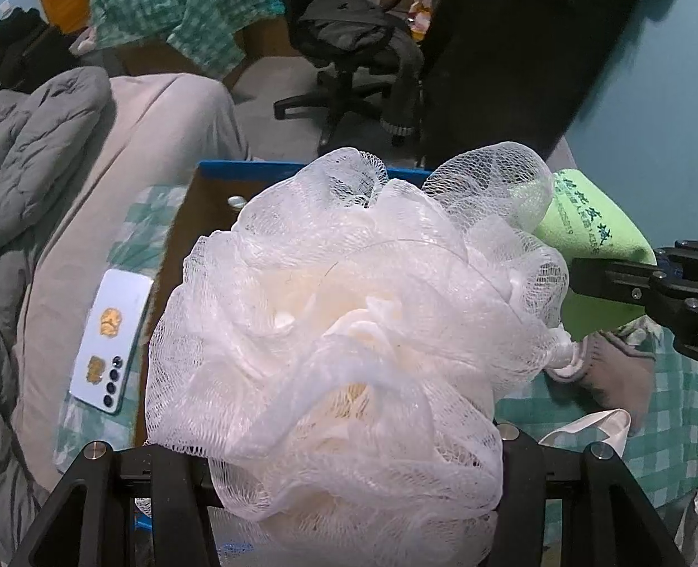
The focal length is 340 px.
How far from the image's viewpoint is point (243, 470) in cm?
6.8

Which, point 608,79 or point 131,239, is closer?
point 131,239

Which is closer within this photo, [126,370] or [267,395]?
[267,395]

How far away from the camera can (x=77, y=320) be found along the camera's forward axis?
527 mm

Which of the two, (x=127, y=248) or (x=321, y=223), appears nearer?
(x=321, y=223)

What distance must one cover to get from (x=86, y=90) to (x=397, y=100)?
3.290 feet

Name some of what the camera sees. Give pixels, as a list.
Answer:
- white mesh bath pouf [360, 336]

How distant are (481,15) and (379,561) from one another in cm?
99.1

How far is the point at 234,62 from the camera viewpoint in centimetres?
116.8

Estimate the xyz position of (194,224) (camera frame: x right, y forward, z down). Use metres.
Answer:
(-0.127, 0.259, -0.048)

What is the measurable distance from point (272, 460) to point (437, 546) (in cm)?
4.6

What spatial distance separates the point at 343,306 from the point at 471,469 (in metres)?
0.048

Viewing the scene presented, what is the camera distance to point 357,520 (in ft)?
0.211

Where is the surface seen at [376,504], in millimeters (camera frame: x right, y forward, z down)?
(6, 63, 47)

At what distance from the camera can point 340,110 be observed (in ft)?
4.117

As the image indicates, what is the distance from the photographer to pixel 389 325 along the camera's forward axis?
0.257 feet

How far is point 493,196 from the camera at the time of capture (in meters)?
0.113

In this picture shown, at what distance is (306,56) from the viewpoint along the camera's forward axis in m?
0.958
